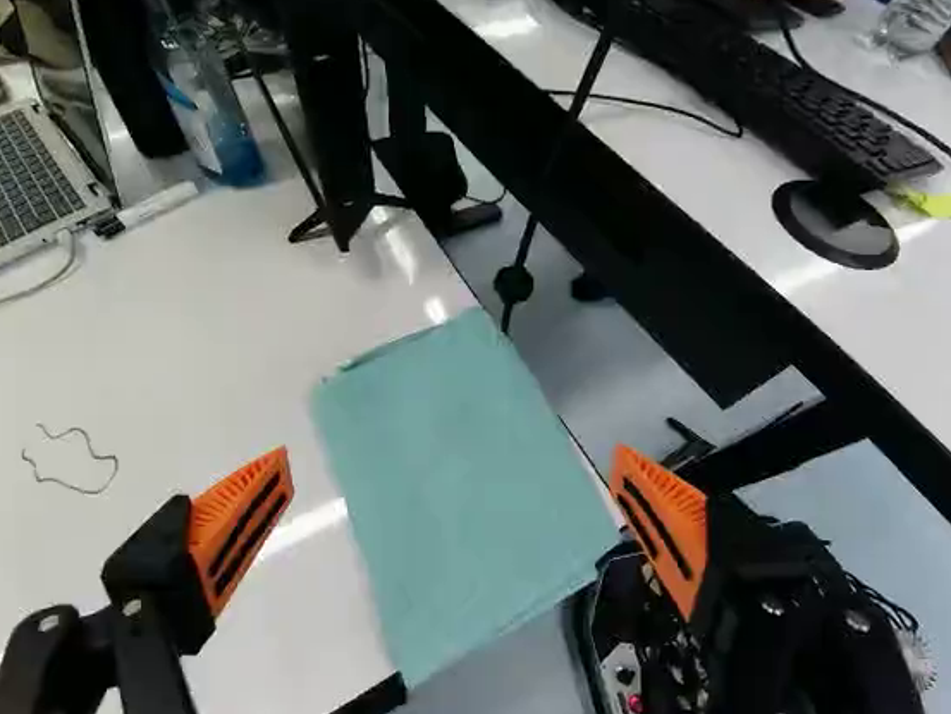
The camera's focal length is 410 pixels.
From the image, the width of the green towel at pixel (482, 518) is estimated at 19.1 cm.
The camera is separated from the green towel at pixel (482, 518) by 31.8 cm.
